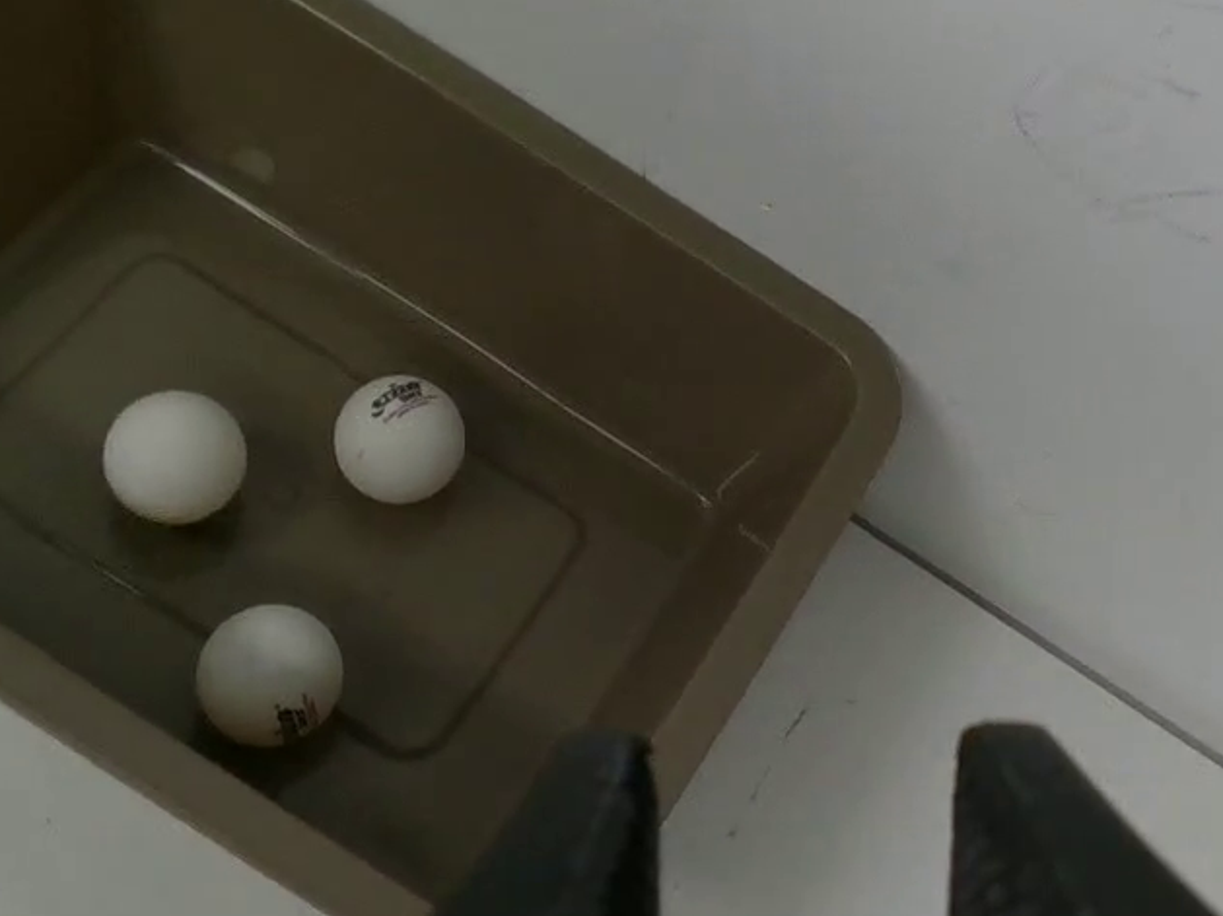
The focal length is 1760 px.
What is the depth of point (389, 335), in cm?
58.3
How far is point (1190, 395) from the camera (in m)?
0.476
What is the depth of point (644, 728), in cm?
45.8
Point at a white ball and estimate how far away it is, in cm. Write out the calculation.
Location: (174, 454)
Edge pixels: (104, 458), (245, 458)
Apparent size = 245 - 104 = 141 px
True size ≈ 3.9 cm
Depth = focal length * true size / apparent size = 1760 * 3.9 / 141 = 48.7 cm
